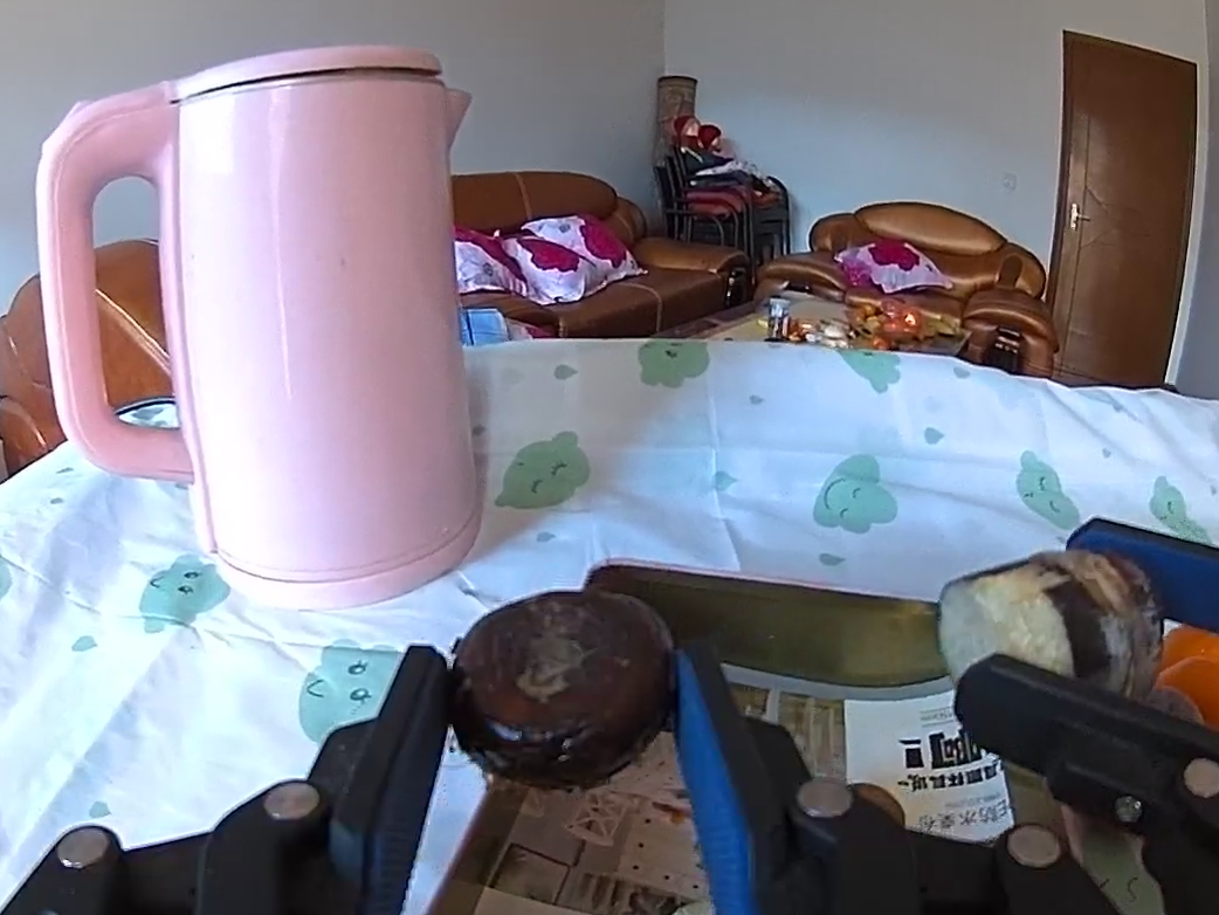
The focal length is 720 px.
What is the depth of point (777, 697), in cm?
24.1
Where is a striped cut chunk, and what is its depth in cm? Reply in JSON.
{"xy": [1054, 620], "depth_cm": 9.8}
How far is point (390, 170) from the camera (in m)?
0.249
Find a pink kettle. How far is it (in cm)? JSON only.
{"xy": [317, 339], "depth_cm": 26.1}
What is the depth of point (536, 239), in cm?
276.9
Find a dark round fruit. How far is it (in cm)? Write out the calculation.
Position in the image: (563, 699)
Opposite edges: (455, 689), (673, 689)
Size in the image = 673 − 455 = 218 px
Physical size ≈ 3.4 cm
Distance = focal length × physical size / size in the image = 720 × 3.4 / 218 = 11.2 cm
